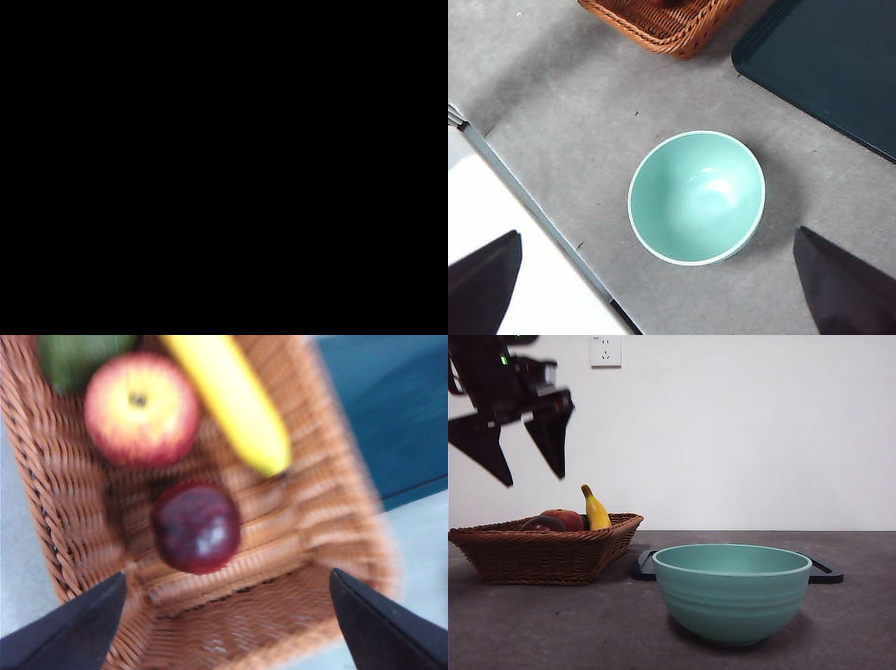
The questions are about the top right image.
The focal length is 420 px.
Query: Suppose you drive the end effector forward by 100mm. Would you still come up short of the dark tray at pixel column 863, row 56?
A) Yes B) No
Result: A
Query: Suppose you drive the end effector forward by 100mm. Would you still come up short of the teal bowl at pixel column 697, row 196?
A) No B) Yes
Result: B
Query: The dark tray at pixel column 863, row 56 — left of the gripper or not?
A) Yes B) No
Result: B
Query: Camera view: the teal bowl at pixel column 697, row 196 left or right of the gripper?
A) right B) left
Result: A
